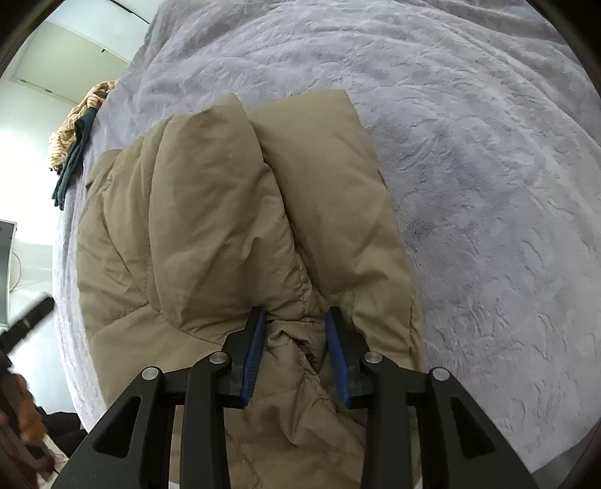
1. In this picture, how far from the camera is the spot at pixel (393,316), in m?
0.095 metres.
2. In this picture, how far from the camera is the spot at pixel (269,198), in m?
0.110 metres.
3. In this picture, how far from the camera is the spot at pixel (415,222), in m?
0.153 metres.
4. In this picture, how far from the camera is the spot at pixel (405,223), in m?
0.157 metres.
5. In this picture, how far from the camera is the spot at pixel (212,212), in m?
0.102 metres.
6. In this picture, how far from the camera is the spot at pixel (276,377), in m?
0.097 metres.
